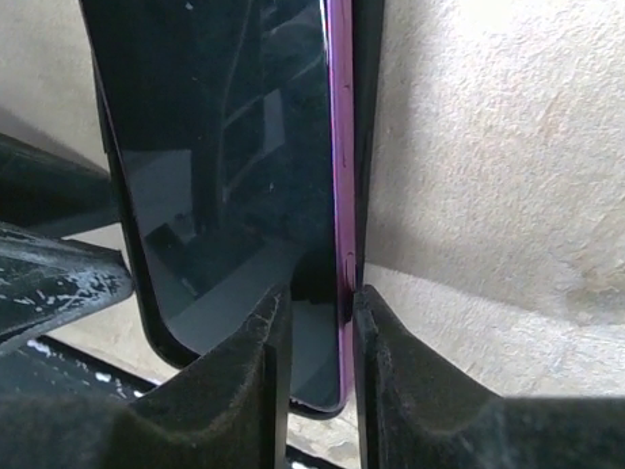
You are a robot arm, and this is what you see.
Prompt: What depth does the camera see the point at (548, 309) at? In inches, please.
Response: Close to 5.7in.

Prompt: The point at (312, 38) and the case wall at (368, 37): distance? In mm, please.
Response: Around 16mm.

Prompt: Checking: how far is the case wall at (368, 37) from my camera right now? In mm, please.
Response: It's about 127mm away.

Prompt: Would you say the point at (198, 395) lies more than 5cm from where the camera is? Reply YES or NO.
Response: YES

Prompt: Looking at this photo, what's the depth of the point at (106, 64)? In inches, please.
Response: 5.7in.

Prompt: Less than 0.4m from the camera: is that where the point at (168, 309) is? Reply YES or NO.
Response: YES

